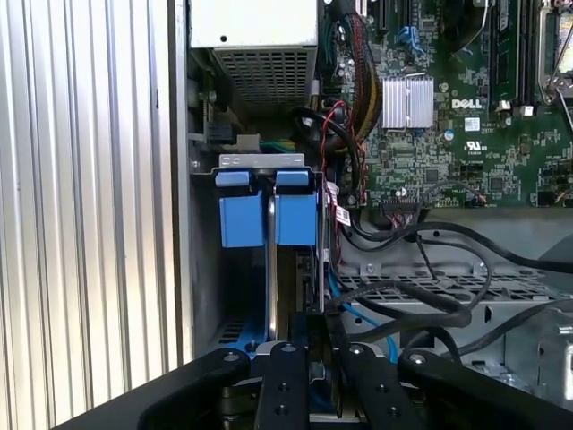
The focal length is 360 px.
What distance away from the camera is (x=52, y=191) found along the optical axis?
1.116ft

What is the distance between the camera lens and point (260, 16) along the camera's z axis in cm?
17.1

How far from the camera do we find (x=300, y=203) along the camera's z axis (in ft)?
0.61

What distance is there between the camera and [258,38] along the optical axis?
0.17 metres

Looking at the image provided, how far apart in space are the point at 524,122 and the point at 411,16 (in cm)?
13.8

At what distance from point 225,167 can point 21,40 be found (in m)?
0.30

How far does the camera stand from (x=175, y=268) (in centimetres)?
17.6

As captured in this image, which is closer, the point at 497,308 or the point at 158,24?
the point at 497,308

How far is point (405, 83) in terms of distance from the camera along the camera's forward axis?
309 mm

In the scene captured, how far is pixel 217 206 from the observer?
210 millimetres

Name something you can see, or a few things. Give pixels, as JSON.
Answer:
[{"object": "blue flat wire", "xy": [358, 313]}]

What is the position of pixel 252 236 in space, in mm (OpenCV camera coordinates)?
(-17, 8, 186)

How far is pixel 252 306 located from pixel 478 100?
0.27 metres

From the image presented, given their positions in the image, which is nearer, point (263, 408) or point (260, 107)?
point (263, 408)

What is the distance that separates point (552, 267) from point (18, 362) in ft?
1.59

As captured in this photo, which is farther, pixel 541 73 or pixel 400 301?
pixel 541 73

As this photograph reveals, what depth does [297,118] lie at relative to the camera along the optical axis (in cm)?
30.0

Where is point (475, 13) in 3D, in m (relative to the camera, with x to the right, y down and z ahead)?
(0.134, -0.145, 0.247)
